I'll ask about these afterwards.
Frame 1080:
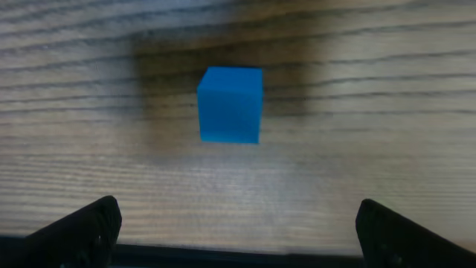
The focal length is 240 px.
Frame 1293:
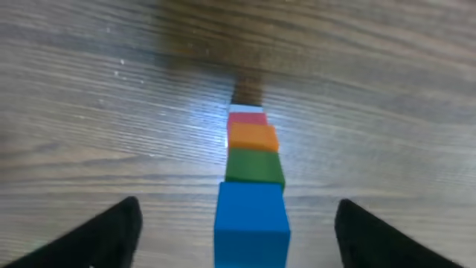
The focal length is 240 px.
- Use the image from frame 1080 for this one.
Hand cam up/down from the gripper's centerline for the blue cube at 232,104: Up
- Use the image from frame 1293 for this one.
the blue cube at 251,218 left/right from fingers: Right 0.2 inches
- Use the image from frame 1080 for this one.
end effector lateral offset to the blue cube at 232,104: Left 0.1 inches
